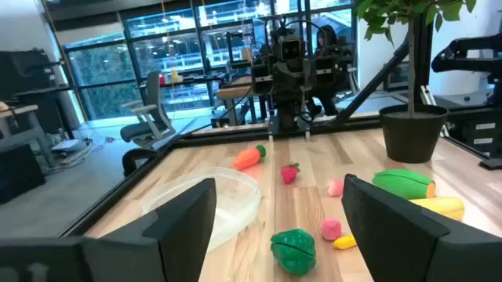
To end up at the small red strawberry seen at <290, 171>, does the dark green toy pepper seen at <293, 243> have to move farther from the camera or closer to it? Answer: farther
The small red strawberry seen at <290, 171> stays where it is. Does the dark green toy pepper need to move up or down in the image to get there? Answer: up
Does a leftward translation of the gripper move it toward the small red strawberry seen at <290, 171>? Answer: no
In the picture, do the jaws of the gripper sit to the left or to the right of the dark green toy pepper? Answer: left
